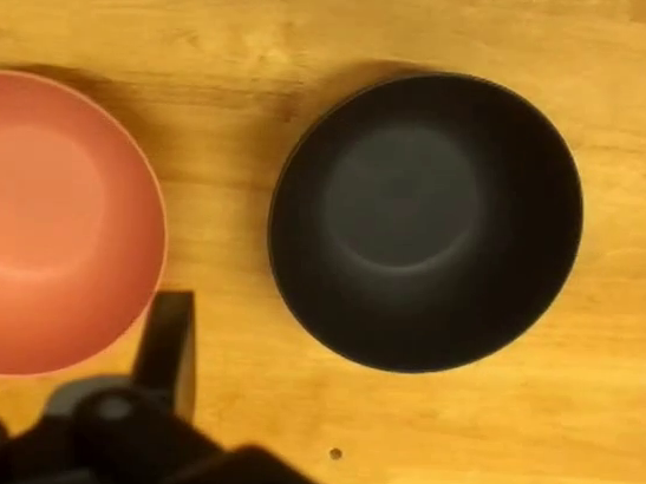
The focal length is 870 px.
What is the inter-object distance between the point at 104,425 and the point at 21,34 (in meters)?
0.420

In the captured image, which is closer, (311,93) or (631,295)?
(311,93)

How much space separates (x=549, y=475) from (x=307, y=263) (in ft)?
0.808

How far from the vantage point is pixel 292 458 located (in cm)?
59.0

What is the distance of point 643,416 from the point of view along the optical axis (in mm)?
609

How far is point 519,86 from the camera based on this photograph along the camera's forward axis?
523 mm

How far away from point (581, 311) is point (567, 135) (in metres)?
0.119

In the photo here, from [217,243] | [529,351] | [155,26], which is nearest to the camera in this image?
[155,26]

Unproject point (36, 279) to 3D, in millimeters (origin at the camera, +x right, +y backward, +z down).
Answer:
(-176, -522, 23)

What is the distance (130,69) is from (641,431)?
41.9 centimetres

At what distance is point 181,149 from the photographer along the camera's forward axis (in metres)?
0.511

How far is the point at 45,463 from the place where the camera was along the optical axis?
0.360 feet

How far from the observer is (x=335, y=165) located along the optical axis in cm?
51.6

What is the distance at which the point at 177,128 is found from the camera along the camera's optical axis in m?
0.506

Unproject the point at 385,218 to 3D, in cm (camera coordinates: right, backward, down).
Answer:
(3.7, -53.0, -1.4)

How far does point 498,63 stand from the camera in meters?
0.516

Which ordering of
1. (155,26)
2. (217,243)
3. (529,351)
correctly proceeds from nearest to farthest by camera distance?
(155,26) → (217,243) → (529,351)

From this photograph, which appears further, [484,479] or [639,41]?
[484,479]

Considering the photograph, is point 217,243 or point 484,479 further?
point 484,479

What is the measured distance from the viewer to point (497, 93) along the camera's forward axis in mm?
456

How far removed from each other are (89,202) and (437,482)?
1.004 ft

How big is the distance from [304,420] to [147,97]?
0.238 metres

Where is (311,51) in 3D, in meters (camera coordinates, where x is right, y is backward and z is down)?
(-0.007, -0.500, -0.110)
